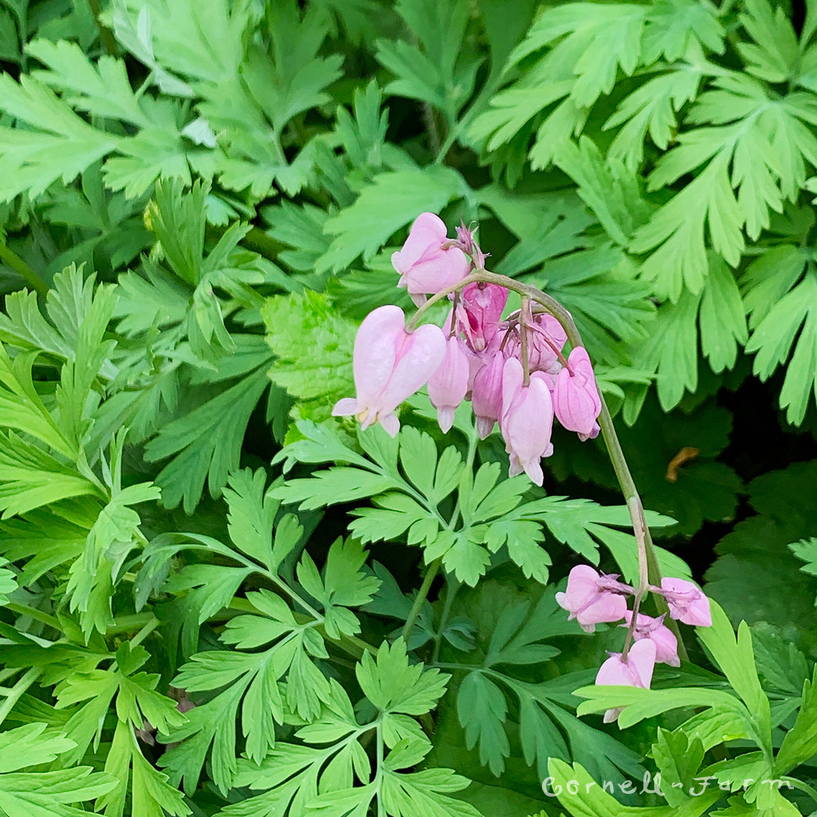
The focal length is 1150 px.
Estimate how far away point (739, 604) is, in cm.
33.7
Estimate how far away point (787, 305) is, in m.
0.33
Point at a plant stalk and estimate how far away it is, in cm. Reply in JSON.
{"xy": [606, 432], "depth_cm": 25.7}
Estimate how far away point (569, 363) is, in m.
0.24
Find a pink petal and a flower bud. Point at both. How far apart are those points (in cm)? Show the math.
Pink petal: pixel (376, 351), depth ≈ 22.9 cm
Flower bud: pixel (449, 382), depth ≈ 23.4 cm
Difference in the image plane ≈ 1.6 cm
Depth difference = 23.4 − 22.9 = 0.5 cm
Distance = √(difference in the image plane² + depth difference²) = √(1.6² + 0.5²) = 1.7 cm
